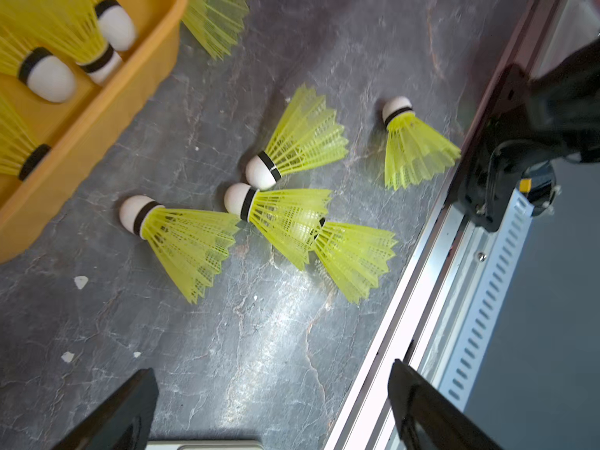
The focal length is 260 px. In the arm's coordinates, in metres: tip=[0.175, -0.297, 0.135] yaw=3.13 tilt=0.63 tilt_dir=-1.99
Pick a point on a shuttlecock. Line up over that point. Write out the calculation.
Shuttlecock: at (420, 153)
Spot straight below the gripper: (230, 314)
Error right in the picture ≈ 0.153 m
Error up in the picture ≈ 0.126 m
Picture right, in the arm's axes = (cos(yaw), sin(yaw)) = (cos(3.13), sin(3.13)) = (-1.000, 0.012)
Picture up, in the arm's axes = (-sin(yaw), cos(yaw)) = (-0.012, -1.000)
Move = error right × picture right + error up × picture up = 0.153 × (-1.000, 0.012) + 0.126 × (-0.012, -1.000) = (-0.155, -0.124) m
Goal = tip + move = (0.175, -0.297) + (-0.155, -0.124) = (0.020, -0.421) m
Distance to move = √((-0.155)² + (-0.124)²) = 0.198 m
Lined up before the move (within 0.02 m)? 0.198 ≥ 0.02, so no
